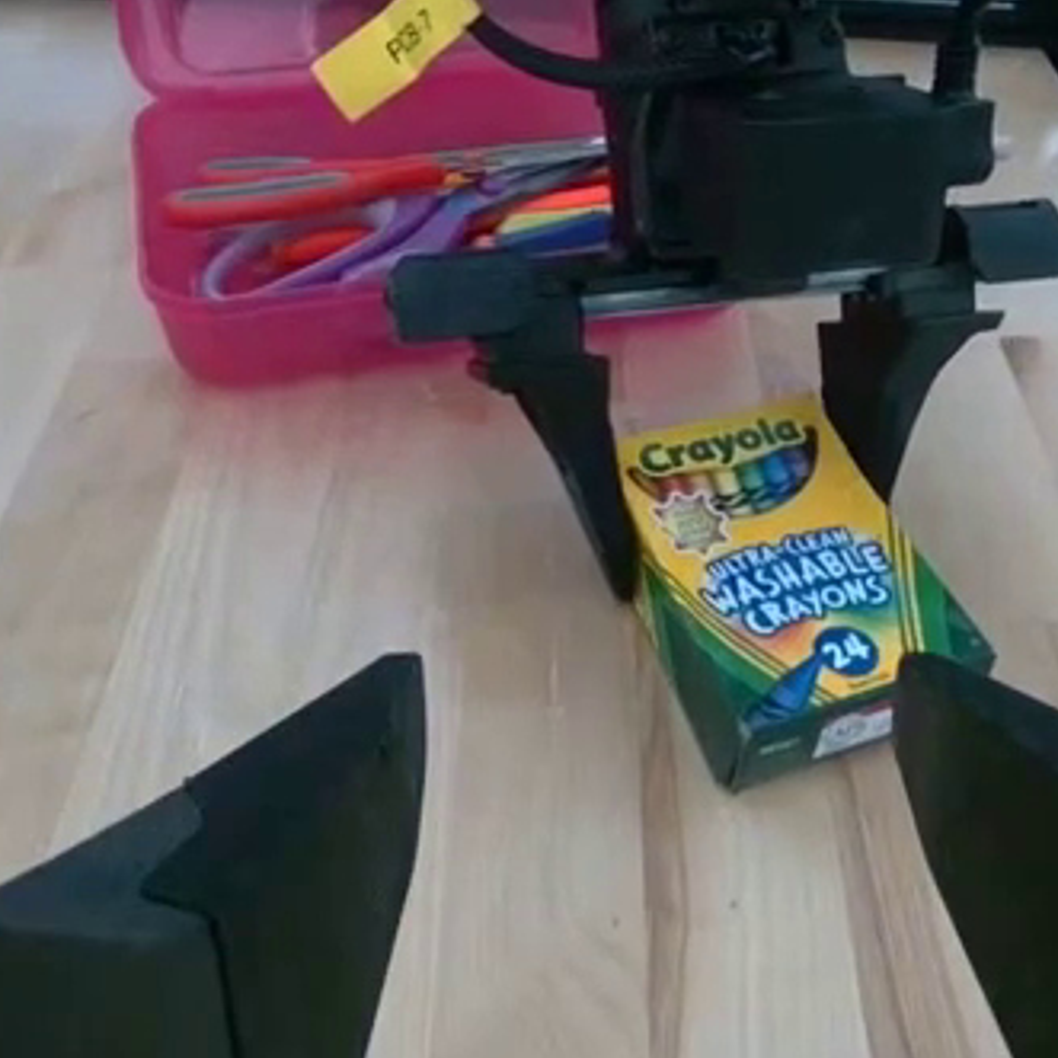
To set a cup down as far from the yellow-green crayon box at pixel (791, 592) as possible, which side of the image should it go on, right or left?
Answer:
left
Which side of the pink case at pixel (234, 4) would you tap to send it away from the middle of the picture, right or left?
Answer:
right
